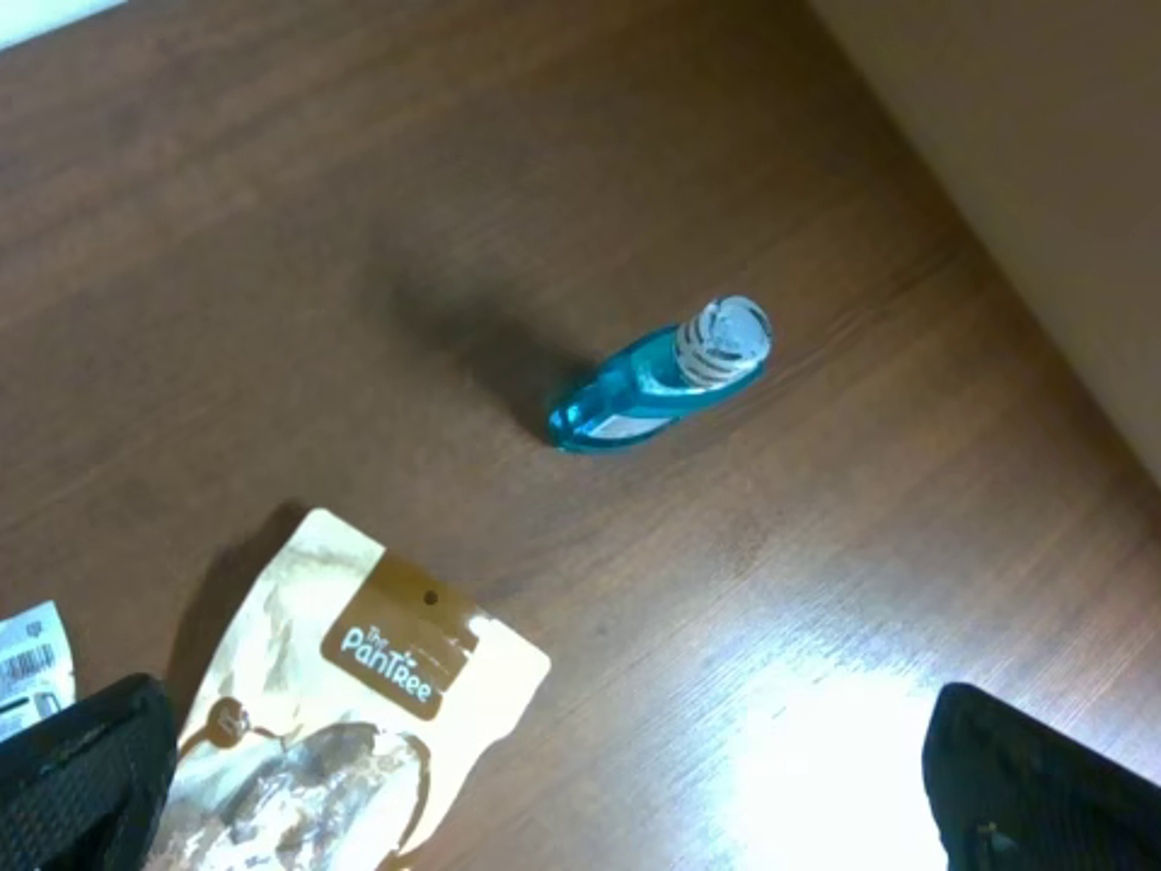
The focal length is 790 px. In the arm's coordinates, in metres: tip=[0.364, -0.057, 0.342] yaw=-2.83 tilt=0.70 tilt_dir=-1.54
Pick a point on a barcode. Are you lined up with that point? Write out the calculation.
Barcode: at (13, 668)
Spot straight below the gripper: (410, 645)
Error right in the image: about -0.187 m
Error up in the image: about -0.011 m
Image right, in the arm's axes = (cos(yaw), sin(yaw)) = (cos(-2.83), sin(-2.83)) = (-0.952, -0.307)
Image up, in the arm's axes = (-sin(yaw), cos(yaw)) = (0.307, -0.952)
Move = error right * image right + error up * image up = -0.187 * (-0.952, -0.307) + (-0.011) * (0.307, -0.952) = (0.175, 0.068) m
Target = tip + move = (0.364, -0.057) + (0.175, 0.068) = (0.539, 0.011) m
Distance to move = sqrt(0.175^2 + 0.068^2) = 0.188 m
Lined up (within 0.02 m)? 0.188 >= 0.02, so no
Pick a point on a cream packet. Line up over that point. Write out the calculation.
Cream packet: at (373, 678)
Spot straight below the gripper: (410, 645)
Error right in the image: about -0.018 m
Error up in the image: about -0.015 m
Image right, in the arm's axes = (cos(yaw), sin(yaw)) = (cos(-2.83), sin(-2.83)) = (-0.952, -0.307)
Image up, in the arm's axes = (-sin(yaw), cos(yaw)) = (0.307, -0.952)
Move = error right * image right + error up * image up = -0.018 * (-0.952, -0.307) + (-0.015) * (0.307, -0.952) = (0.013, 0.020) m
Target = tip + move = (0.364, -0.057) + (0.013, 0.020) = (0.377, -0.037) m
Distance to move = sqrt(0.013^2 + 0.020^2) = 0.024 m
Lined up already (within 0.02 m)? 0.024 >= 0.02, so no
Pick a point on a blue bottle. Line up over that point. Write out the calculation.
Blue bottle: at (695, 361)
Spot straight below the gripper: (410, 645)
Error right in the image: about 0.106 m
Error up in the image: about 0.118 m
Image right, in the arm's axes = (cos(yaw), sin(yaw)) = (cos(-2.83), sin(-2.83)) = (-0.952, -0.307)
Image up, in the arm's axes = (-sin(yaw), cos(yaw)) = (0.307, -0.952)
Move = error right * image right + error up * image up = 0.106 * (-0.952, -0.307) + 0.118 * (0.307, -0.952) = (-0.065, -0.145) m
Target = tip + move = (0.364, -0.057) + (-0.065, -0.145) = (0.299, -0.202) m
Distance to move = sqrt((-0.065)^2 + (-0.145)^2) = 0.159 m
Lined up already (within 0.02 m)? 0.159 >= 0.02, so no
